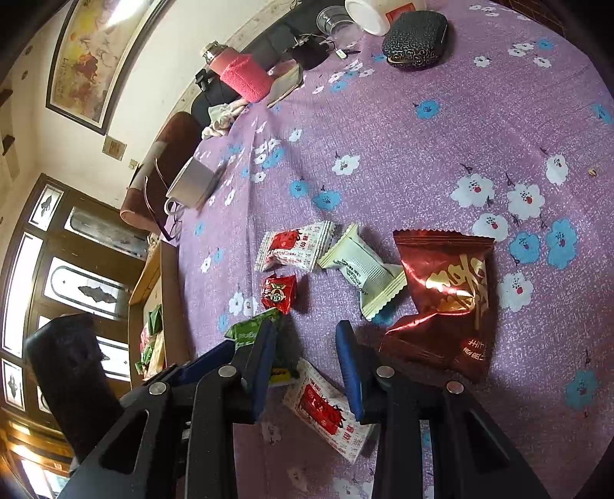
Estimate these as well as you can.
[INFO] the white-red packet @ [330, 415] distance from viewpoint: 116 millimetres
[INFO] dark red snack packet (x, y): [445, 292]
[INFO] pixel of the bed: no bed in this image
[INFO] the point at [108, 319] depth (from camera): 2192 millimetres
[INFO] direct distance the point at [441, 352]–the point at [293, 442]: 118 millimetres
